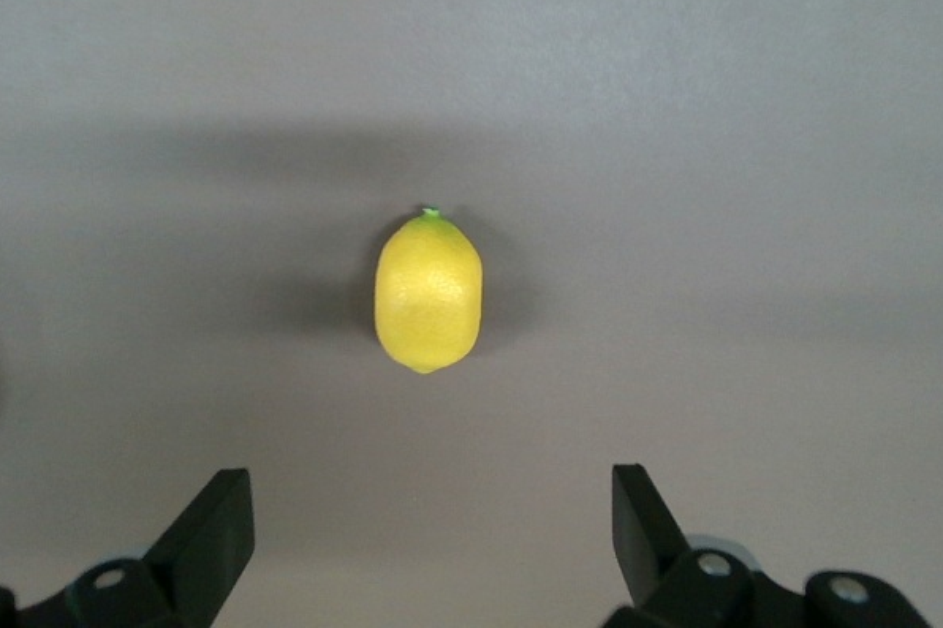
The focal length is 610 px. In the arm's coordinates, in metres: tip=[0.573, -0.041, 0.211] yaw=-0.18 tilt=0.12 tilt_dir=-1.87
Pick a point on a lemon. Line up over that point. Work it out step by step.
Lemon: pixel (429, 295)
Where the gripper would land: (454, 291)
Gap right in the picture ≈ -0.012 m
Gap up in the picture ≈ -0.001 m
Picture right, in the arm's axes = (cos(yaw), sin(yaw)) = (cos(-0.18), sin(-0.18)) = (0.984, -0.179)
Picture up, in the arm's axes = (-sin(yaw), cos(yaw)) = (0.179, 0.984)
Move = gap right · picture right + gap up · picture up = -0.012 · (0.984, -0.179) + (-0.001) · (0.179, 0.984) = (-0.012, 0.001) m
New position = tip + move = (0.573, -0.041) + (-0.012, 0.001) = (0.561, -0.040) m
Length of the move = √((-0.012)² + 0.001²) = 0.012 m
Lined up already (within 0.02 m)? 0.012 < 0.02, so yes
